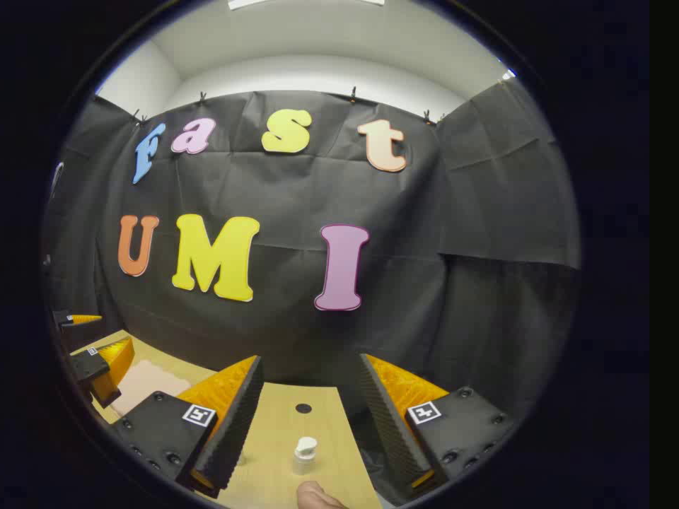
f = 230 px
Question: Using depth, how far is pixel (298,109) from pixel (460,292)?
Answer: approximately 106.7 cm

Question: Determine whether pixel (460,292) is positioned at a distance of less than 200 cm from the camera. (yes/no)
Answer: yes

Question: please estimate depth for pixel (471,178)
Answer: approximately 79.8 cm

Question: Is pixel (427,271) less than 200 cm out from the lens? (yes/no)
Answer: yes

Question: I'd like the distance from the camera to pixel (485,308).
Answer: approximately 71.3 cm

